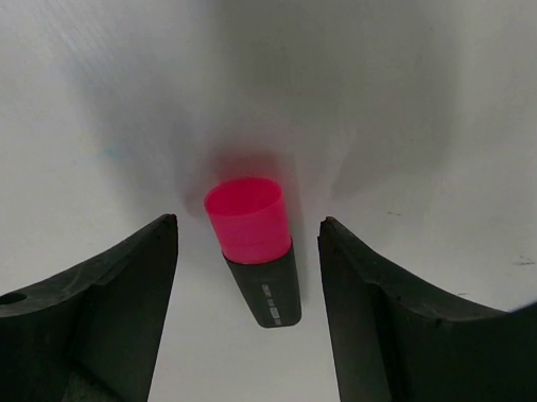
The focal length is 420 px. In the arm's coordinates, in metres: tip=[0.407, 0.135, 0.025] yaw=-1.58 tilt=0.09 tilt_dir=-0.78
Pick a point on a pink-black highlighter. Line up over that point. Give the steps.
Pink-black highlighter: at (245, 207)
Where the gripper would land: (246, 223)
Gap right in the picture ~ 0.001 m
Gap up in the picture ~ 0.012 m
Picture right, in the arm's axes = (cos(yaw), sin(yaw)) = (cos(-1.58), sin(-1.58)) = (-0.009, -1.000)
Picture up, in the arm's axes = (-sin(yaw), cos(yaw)) = (1.000, -0.009)
Move = gap right * picture right + gap up * picture up = 0.001 * (-0.009, -1.000) + 0.012 * (1.000, -0.009) = (0.012, -0.001) m
Target = tip + move = (0.407, 0.135) + (0.012, -0.001) = (0.419, 0.134) m
Distance to move = sqrt(0.012**2 + (-0.001)**2) = 0.012 m
Lined up to begin with (within 0.02 m)? 0.012 < 0.02, so yes
